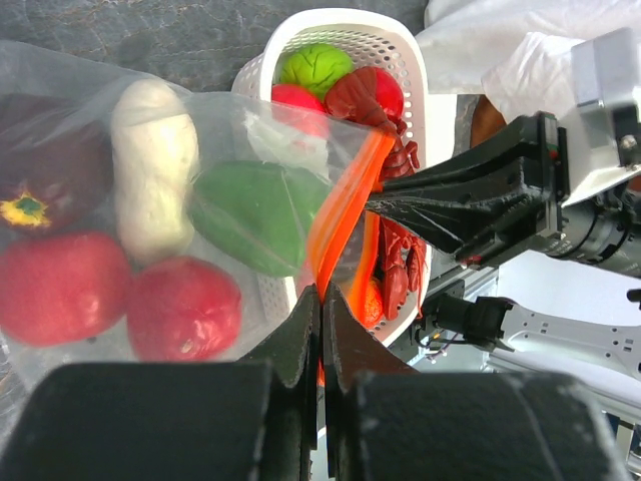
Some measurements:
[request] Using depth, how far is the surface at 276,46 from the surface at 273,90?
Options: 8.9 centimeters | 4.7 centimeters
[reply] 4.7 centimeters
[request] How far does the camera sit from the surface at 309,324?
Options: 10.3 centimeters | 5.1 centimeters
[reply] 10.3 centimeters
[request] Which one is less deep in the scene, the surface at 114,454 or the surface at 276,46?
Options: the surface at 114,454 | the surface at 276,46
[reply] the surface at 114,454
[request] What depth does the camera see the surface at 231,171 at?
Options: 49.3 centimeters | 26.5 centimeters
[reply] 26.5 centimeters
